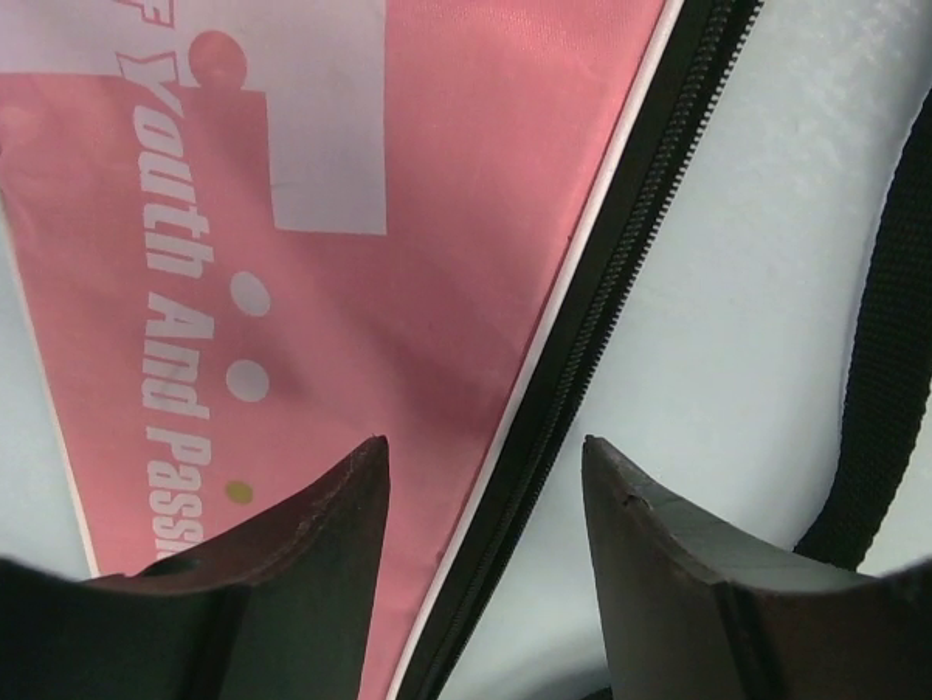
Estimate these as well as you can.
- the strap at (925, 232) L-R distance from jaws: 9cm to the right
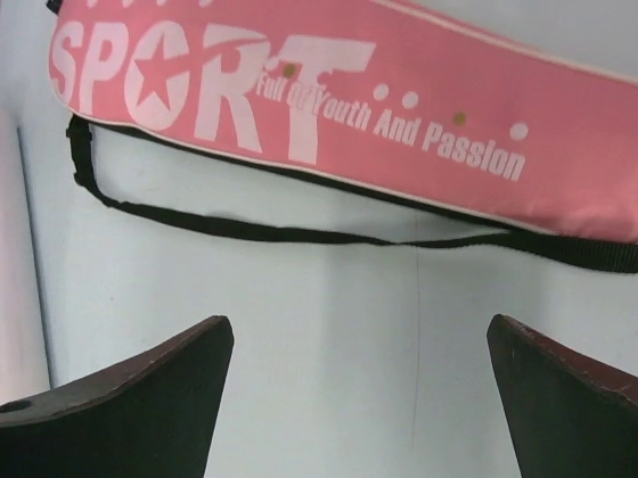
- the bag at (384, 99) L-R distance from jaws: 2cm to the right
